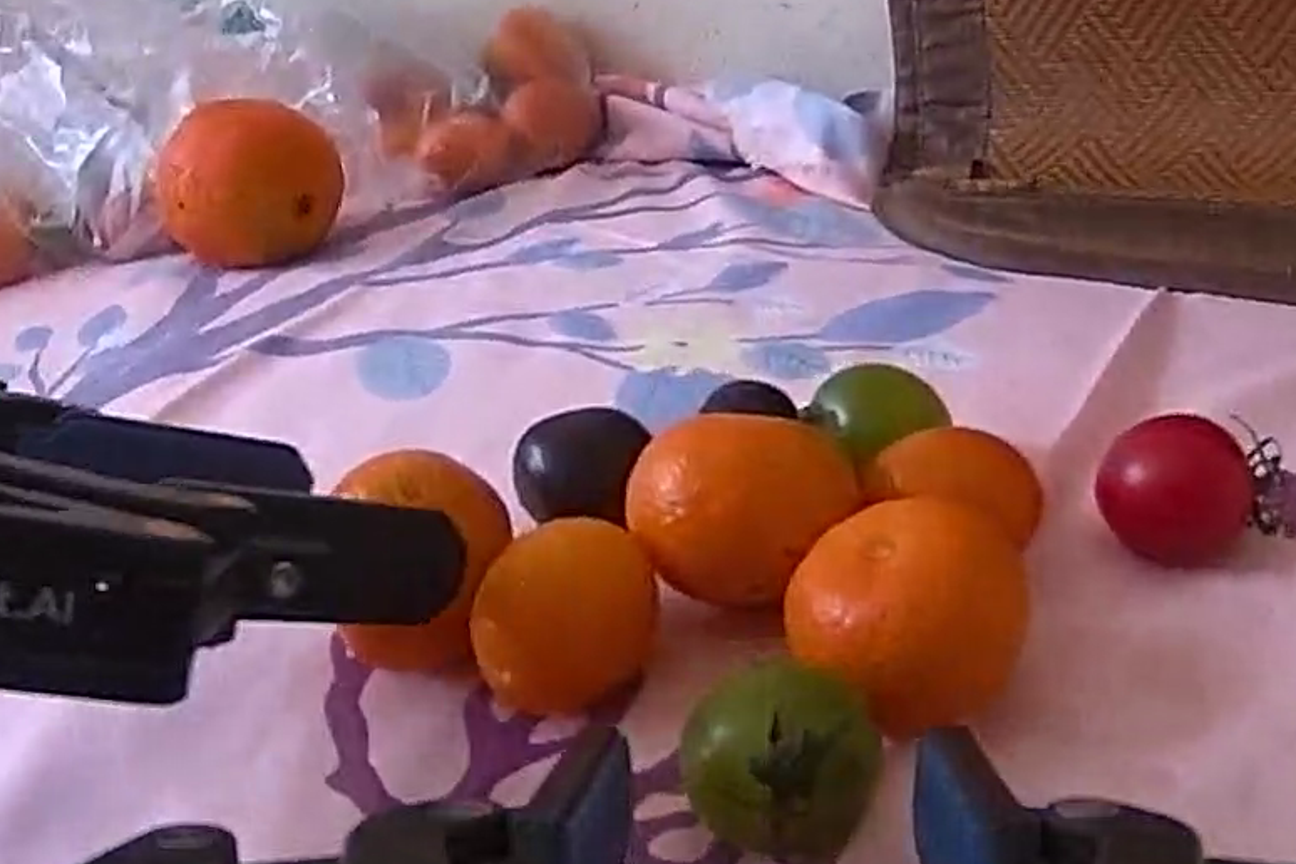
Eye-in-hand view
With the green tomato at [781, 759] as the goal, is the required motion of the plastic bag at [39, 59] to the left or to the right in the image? right
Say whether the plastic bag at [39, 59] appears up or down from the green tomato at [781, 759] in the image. up
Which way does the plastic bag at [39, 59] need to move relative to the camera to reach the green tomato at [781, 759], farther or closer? closer
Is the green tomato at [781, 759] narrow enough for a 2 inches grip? Yes
